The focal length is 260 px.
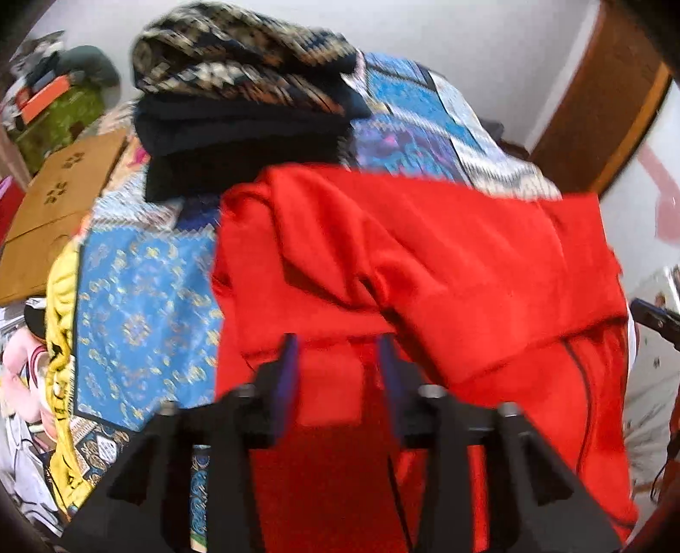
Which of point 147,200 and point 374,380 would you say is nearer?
point 374,380

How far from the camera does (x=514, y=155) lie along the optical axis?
1655mm

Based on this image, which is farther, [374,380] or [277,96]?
[277,96]

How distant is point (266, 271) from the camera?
0.644 feet

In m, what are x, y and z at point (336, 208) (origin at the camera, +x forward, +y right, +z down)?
(0.180, -0.003, -0.048)

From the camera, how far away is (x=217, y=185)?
0.833ft

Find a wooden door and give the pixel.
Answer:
[596, 105]

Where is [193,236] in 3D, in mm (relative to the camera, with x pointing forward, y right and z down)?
(231, -146, -40)

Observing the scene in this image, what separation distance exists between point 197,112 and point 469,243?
0.252 metres

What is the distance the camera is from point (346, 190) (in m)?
0.201

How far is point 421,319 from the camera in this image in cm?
16.2

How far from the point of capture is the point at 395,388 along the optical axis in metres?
0.085

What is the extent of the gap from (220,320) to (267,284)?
0.064 metres

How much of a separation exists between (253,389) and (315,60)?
0.224 m

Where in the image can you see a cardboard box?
(51, 213)

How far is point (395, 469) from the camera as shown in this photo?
0.111 meters

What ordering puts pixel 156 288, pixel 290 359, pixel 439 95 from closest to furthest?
pixel 290 359 → pixel 156 288 → pixel 439 95

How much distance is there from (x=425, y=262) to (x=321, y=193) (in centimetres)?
9.0

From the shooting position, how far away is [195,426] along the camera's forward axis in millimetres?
62

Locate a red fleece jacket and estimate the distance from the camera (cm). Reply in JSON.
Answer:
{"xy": [425, 264], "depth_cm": 18.3}
